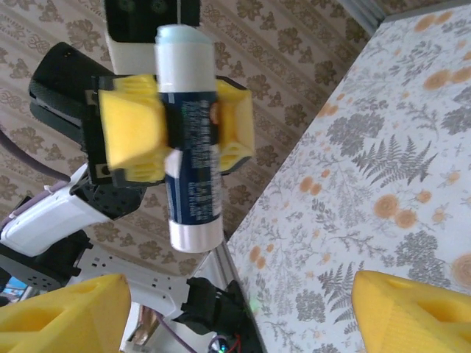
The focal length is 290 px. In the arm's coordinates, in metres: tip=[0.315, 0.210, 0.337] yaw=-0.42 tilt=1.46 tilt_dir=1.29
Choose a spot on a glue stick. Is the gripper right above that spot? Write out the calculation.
Glue stick: pixel (184, 49)
Where the gripper would land: below the picture
Error right in the picture ≈ 0.034 m
Error up in the picture ≈ 0.062 m
Picture right, in the arm's axes = (cos(yaw), sin(yaw)) = (cos(-0.42), sin(-0.42)) = (0.913, -0.408)
Picture up, in the arm's axes = (-sin(yaw), cos(yaw)) = (0.408, 0.913)
Move = error right · picture right + error up · picture up = 0.034 · (0.913, -0.408) + 0.062 · (0.408, 0.913) = (0.056, 0.043) m
Target = tip + move = (0.315, 0.210) + (0.056, 0.043) = (0.371, 0.253) m
Length of the move = √(0.056² + 0.043²) = 0.071 m
Lined up (within 0.02 m)? 0.071 ≥ 0.02, so no
